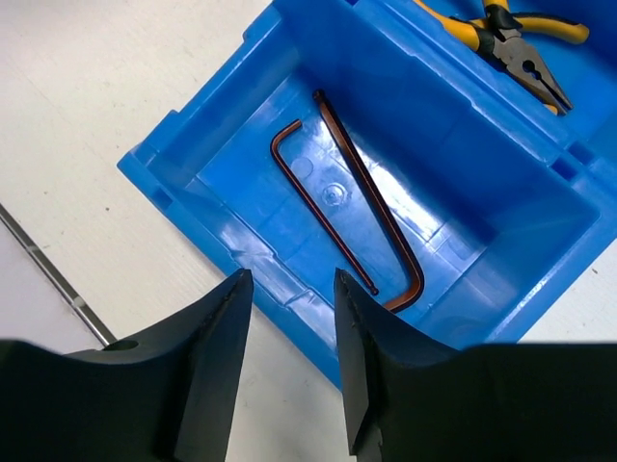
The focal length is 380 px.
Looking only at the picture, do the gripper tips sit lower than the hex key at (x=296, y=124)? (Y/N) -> Y.
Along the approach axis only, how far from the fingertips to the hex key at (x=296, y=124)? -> 17.2 centimeters.
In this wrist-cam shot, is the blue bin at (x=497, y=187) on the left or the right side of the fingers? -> Right.
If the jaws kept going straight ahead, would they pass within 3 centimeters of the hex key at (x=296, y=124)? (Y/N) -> N.
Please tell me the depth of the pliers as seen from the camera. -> 26.4 centimeters.
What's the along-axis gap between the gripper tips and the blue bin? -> 8.2 centimeters.
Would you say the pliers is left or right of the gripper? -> Right.
